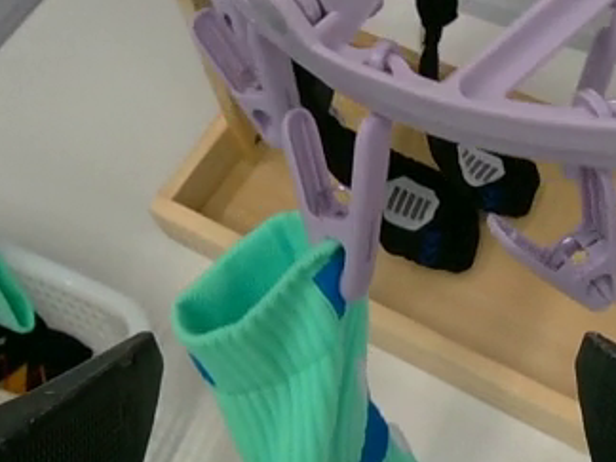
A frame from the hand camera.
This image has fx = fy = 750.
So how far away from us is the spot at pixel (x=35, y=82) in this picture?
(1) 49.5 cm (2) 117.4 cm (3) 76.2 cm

(3)

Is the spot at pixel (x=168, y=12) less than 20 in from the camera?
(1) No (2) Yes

(1)

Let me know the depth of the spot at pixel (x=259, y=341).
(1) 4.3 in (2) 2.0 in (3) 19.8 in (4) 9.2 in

(4)

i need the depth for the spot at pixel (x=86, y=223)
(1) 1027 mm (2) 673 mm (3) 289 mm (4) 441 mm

(2)

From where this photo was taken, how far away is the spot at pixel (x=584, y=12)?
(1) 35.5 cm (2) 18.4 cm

(2)

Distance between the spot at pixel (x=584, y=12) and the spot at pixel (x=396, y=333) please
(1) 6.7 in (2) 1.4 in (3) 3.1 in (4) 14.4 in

(4)

